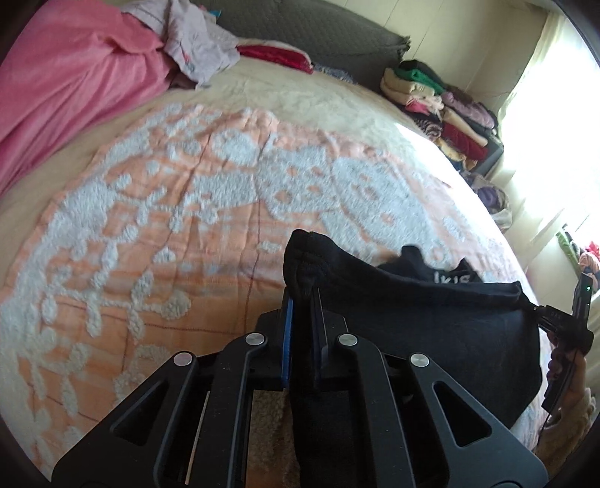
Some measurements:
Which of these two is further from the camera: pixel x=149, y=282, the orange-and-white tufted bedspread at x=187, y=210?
the orange-and-white tufted bedspread at x=187, y=210
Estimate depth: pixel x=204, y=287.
150 mm
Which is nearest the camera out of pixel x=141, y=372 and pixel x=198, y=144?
pixel x=141, y=372
